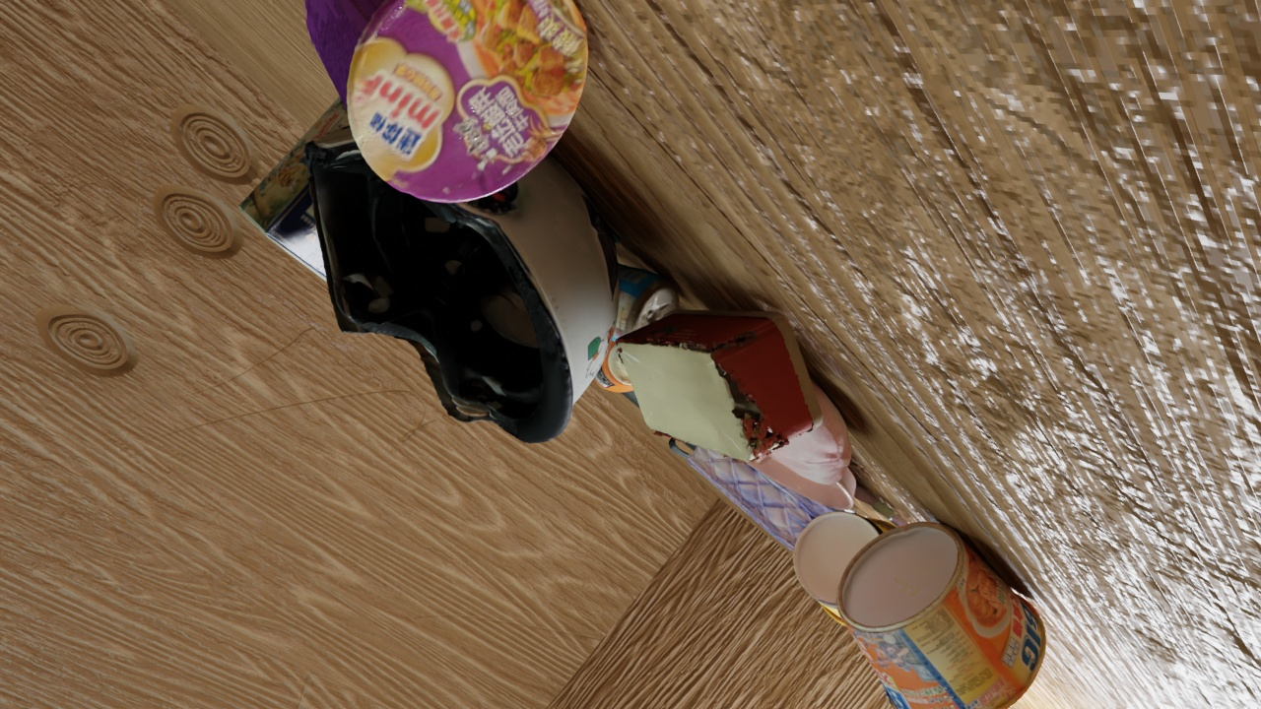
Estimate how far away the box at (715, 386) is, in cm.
63.8
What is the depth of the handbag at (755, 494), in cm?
107.3
